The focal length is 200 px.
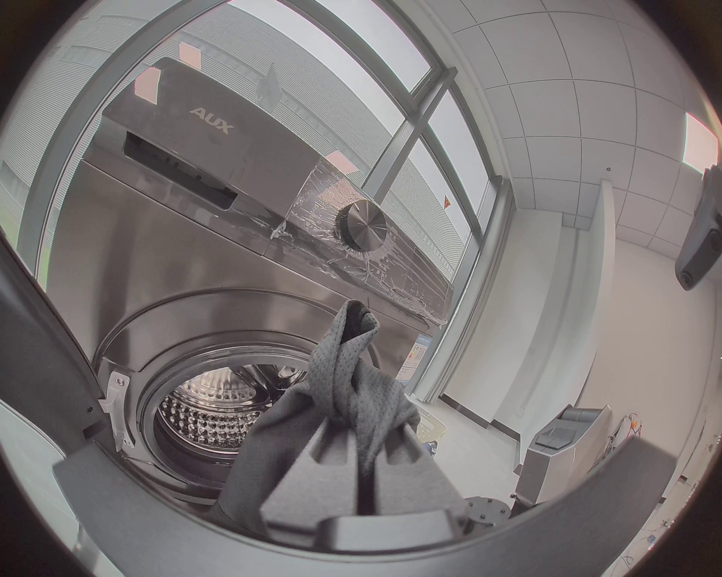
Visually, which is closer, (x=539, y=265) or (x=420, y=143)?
(x=420, y=143)

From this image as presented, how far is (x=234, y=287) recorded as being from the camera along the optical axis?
6.43 inches

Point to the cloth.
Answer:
(349,375)

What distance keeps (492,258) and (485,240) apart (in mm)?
222

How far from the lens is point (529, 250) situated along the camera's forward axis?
6.659 ft

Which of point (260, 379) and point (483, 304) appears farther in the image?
point (483, 304)

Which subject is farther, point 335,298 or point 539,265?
point 539,265

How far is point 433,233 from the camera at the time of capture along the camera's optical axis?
1580 mm

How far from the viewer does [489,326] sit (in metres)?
2.077

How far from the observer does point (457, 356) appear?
6.544 ft

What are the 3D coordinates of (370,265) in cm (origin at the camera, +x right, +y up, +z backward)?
(1.2, 2.7, -23.9)

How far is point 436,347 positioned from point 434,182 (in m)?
1.614

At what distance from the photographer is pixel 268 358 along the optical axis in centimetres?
20.3

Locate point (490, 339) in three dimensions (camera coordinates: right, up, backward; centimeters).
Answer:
(154.5, -61.2, -202.8)

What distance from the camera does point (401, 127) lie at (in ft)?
3.529

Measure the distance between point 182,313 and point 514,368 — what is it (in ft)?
8.706

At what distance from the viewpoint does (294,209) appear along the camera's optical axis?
0.551 ft

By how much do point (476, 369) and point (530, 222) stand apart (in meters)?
2.119
